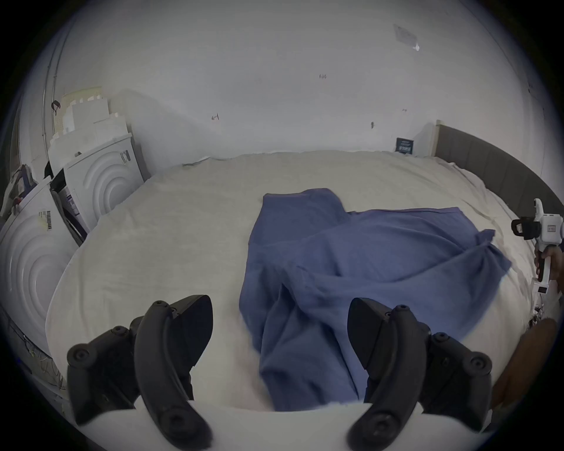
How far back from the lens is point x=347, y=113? 81.1 centimeters.
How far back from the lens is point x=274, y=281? 22.4 centimeters.
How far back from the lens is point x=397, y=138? 88.7 centimeters.
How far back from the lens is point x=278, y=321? 17.9 centimeters.
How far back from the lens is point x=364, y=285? 20.7 centimeters.
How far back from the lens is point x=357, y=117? 82.1 centimeters.
